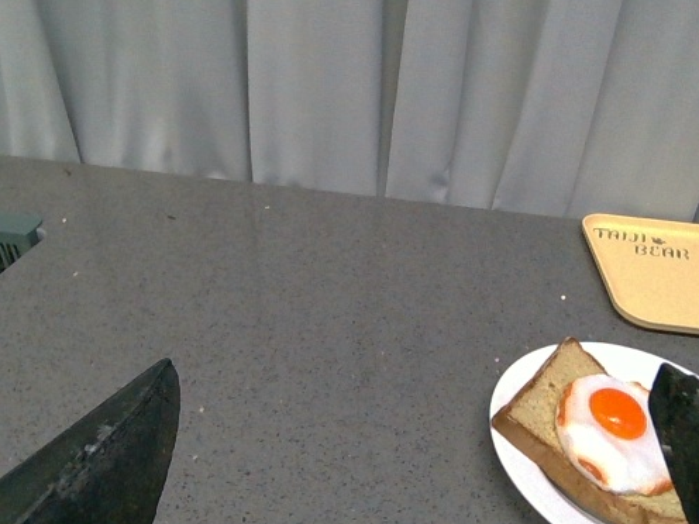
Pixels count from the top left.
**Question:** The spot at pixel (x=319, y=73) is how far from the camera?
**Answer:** Estimated at 69 centimetres.

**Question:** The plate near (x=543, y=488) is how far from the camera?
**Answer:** Estimated at 36 centimetres.

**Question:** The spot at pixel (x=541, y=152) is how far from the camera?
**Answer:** Estimated at 69 centimetres.

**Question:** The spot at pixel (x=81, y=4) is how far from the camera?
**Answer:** Estimated at 70 centimetres.

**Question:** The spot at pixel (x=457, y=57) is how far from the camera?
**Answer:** Estimated at 65 centimetres.

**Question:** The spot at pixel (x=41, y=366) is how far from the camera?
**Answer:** Estimated at 46 centimetres.

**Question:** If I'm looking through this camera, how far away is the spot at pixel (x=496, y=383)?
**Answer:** 47 centimetres from the camera.

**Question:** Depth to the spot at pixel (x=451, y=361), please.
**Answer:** 49 centimetres from the camera.

